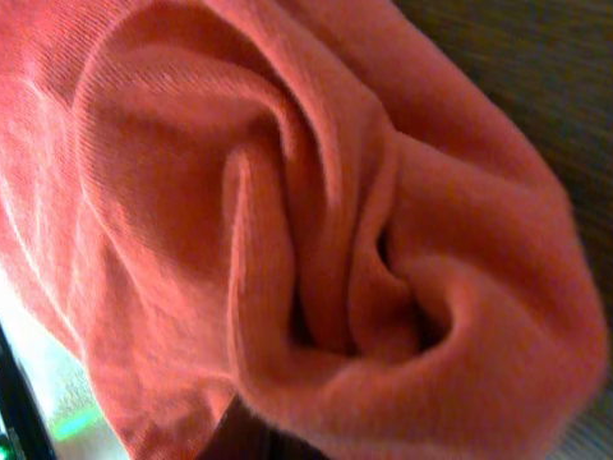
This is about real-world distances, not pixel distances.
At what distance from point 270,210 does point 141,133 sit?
37 millimetres

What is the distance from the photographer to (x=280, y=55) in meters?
0.076

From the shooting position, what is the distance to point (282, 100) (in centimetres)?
7.7

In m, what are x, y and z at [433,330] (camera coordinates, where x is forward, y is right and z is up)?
(0.073, 0.022, -0.017)

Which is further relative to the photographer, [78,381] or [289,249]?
[78,381]

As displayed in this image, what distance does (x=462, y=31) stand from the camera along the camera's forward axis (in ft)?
0.249

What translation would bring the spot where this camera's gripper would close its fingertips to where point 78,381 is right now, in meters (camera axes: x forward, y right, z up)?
(0.185, -0.153, -0.072)

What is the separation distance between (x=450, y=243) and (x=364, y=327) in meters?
0.021

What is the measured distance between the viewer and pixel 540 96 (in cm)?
7.0

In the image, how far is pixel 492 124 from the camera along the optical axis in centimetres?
7.1

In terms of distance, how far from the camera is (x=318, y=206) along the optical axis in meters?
0.076

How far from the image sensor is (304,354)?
0.244ft

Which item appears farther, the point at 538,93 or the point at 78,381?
the point at 78,381

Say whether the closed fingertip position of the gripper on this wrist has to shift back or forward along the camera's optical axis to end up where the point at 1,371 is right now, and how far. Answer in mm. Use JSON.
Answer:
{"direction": "forward", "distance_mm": 352}

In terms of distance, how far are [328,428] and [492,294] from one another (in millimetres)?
33

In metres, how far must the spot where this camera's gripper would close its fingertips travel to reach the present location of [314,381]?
0.028

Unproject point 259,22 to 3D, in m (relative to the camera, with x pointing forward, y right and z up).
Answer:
(0.079, -0.009, 0.040)

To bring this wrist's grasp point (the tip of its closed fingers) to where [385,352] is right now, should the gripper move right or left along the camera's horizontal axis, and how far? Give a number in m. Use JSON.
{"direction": "right", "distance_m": 0.021}

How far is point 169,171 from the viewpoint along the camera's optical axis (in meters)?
0.090

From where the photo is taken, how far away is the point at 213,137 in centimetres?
8.6

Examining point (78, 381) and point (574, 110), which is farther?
point (78, 381)

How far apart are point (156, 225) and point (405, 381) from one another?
62 mm

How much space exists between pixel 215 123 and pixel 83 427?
29.8 cm

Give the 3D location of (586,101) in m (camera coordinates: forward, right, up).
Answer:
(0.066, 0.043, 0.020)
